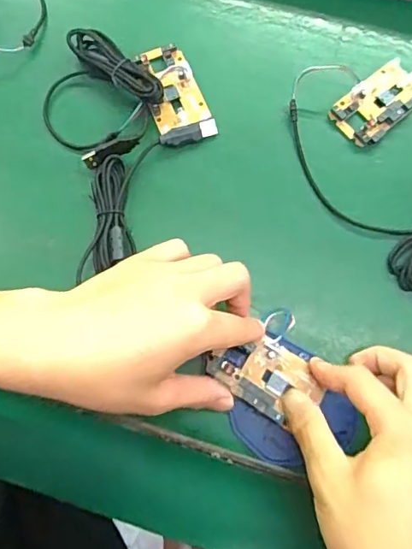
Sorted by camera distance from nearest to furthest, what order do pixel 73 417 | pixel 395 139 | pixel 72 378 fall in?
pixel 72 378
pixel 73 417
pixel 395 139

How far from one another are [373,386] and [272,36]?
30.1cm

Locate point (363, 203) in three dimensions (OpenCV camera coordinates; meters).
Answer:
(0.124, -0.057, 0.406)

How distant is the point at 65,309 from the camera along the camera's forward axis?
30.0cm

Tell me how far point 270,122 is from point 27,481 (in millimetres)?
316

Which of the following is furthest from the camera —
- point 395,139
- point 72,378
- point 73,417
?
point 395,139

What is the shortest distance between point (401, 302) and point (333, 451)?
0.422ft

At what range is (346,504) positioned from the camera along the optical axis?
300mm

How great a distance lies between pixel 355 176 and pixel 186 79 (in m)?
0.161

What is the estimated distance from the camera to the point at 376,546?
0.937 ft

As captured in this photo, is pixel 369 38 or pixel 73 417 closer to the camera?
pixel 73 417

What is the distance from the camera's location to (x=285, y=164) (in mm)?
414

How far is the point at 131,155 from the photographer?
15.82 inches

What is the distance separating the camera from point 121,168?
0.399 meters

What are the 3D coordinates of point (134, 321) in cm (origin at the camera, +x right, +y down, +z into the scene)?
(-4.0, 2.5, 29.7)

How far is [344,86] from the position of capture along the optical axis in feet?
1.390

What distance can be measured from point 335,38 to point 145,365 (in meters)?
0.332

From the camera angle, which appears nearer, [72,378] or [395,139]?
[72,378]

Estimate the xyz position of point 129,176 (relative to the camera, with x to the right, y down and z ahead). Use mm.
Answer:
(-60, -78, 402)

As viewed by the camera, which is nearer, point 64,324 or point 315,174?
point 64,324

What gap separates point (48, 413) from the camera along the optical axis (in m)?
0.381

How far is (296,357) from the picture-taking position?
0.379 meters

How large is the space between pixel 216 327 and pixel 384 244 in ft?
0.547
